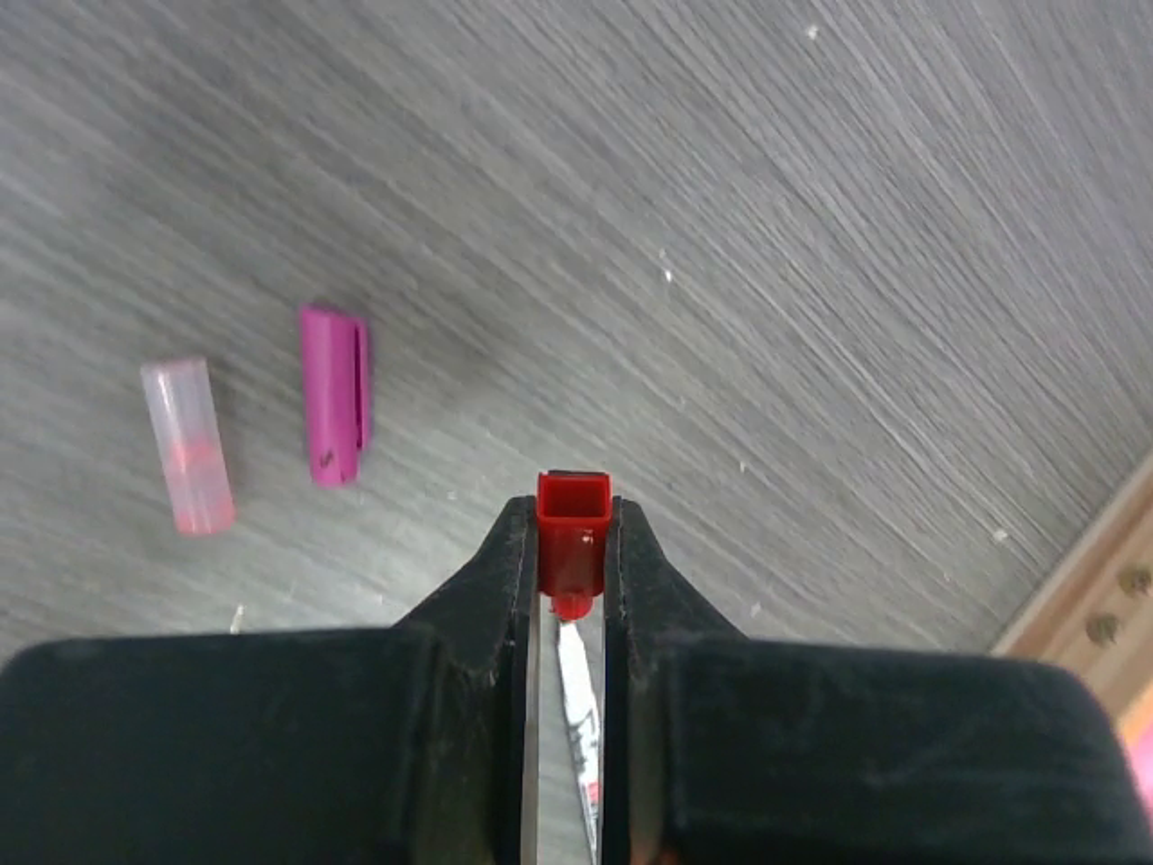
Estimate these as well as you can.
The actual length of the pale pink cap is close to 3.9cm.
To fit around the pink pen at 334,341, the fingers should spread 1.4cm.
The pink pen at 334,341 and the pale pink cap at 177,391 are 3.4cm apart.
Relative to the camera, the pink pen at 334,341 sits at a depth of 15.6cm.
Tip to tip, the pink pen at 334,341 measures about 4.0cm.
